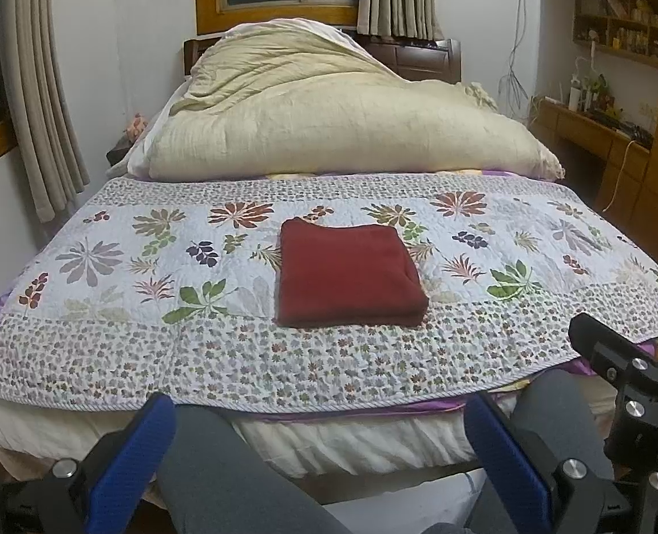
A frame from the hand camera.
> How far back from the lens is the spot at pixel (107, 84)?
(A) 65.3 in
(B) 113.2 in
(A) 65.3 in
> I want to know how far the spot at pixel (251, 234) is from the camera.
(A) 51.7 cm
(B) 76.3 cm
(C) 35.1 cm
(B) 76.3 cm
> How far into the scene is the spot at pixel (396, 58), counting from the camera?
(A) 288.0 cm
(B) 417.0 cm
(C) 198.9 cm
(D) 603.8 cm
(C) 198.9 cm
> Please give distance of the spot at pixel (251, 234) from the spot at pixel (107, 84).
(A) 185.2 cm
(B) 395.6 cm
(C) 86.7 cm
(A) 185.2 cm
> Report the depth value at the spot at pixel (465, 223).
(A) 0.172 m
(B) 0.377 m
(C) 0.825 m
(C) 0.825 m
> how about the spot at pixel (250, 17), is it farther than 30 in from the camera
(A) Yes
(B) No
(A) Yes
